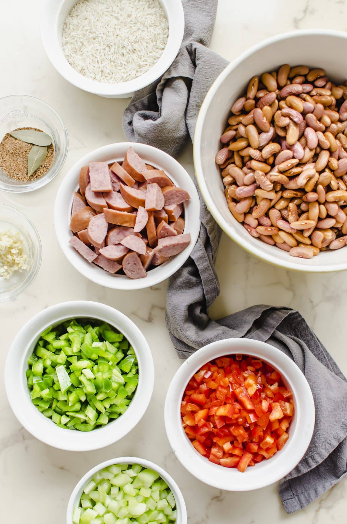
- Find the distance between the white ceramic bowl at pixel [22, 390] and the camera. (Unit: cm) No need to be exact.
- 51 cm
- Estimate the distance that separates the sliced sausage at pixel [134, 165] and the white bowl of diced red bell pepper at pixel [239, 414]. (Unit: cm) No need to be exact.
- 21 cm
- For this image, determine the depth of the surface at [137, 188]. (Unit: cm) No need to be exact.
- 51 cm
- What depth does the camera see the white bowl of diced red bell pepper at pixel [239, 414] at? (Unit: cm) No need to be exact.
- 50 cm
- Depth check: which is nearer the camera, the surface at [227, 84] or the surface at [8, 36]?
- the surface at [227, 84]
- I'd like the distance from the camera to the surface at [110, 28]. (Unit: cm) No need to be exact.
- 53 cm
- Is the white bowl of sliced sausage at pixel [127, 216] out past 80 cm from the camera?
- no
